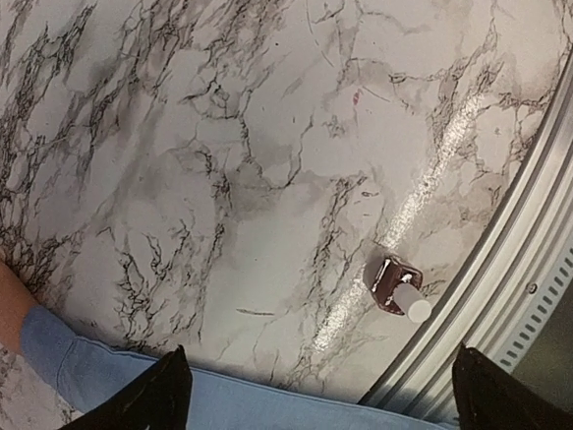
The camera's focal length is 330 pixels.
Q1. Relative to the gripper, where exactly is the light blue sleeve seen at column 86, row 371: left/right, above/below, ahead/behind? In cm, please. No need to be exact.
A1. Left 19 cm; down 12 cm; forward 6 cm.

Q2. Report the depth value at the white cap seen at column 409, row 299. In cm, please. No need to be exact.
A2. 19 cm.

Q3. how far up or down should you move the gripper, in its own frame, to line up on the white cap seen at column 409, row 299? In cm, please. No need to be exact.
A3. Down 5 cm.

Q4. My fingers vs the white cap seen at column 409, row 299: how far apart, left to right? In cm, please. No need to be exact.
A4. Right 5 cm.

